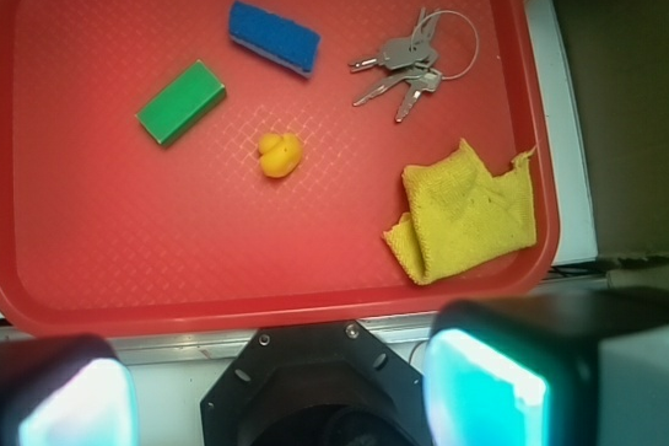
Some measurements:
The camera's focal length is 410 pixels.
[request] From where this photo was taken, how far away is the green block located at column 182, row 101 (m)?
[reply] About 0.280 meters from the camera.
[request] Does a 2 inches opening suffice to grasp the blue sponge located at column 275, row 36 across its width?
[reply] Yes.
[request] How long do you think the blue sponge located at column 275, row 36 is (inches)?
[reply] It measures roughly 2.8 inches.
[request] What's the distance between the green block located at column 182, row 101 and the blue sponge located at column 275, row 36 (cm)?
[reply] I get 8.0 centimeters.
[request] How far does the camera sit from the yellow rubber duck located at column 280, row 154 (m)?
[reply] I'd say 0.264 meters.
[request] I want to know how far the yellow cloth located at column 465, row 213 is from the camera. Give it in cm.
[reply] It's 27.1 centimeters away.
